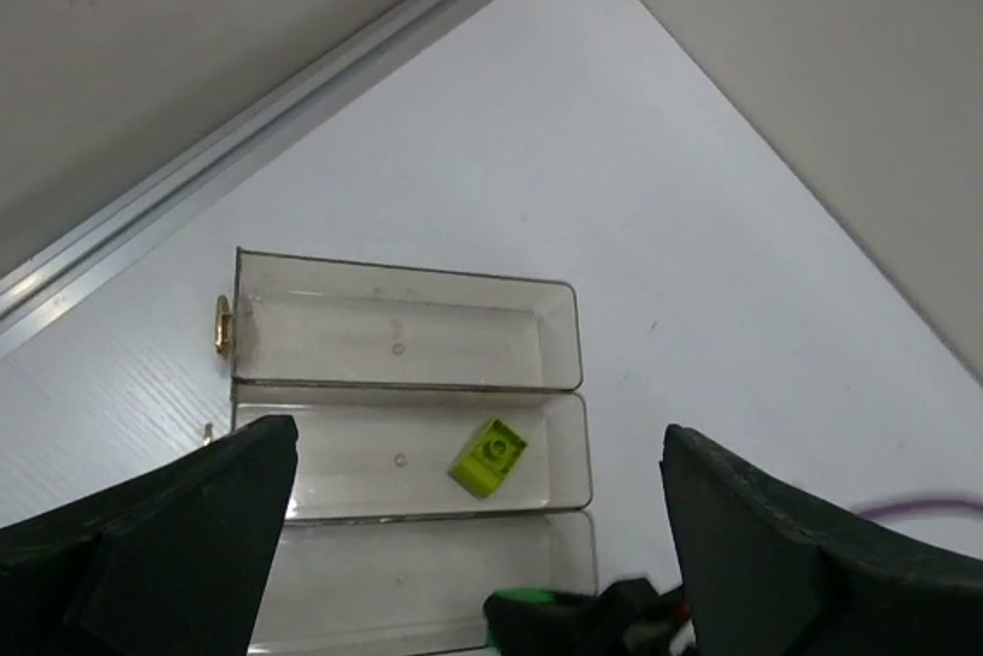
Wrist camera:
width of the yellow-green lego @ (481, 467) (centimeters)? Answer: 3.8 centimeters
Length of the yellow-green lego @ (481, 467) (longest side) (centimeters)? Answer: 5.4 centimeters
